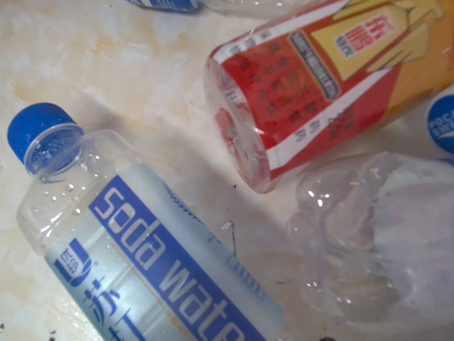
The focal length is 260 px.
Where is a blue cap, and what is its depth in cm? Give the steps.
Location: (43, 115)
Endpoints: (9, 146), (60, 107)
Size in the image = sqrt((60 - 9)^2 + (146 - 107)^2) = 64 px
True size ≈ 3.0 cm
Depth = focal length * true size / size in the image = 260 * 3.0 / 64 = 12.2 cm
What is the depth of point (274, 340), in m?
0.080
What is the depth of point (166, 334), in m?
0.084
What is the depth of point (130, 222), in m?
0.091
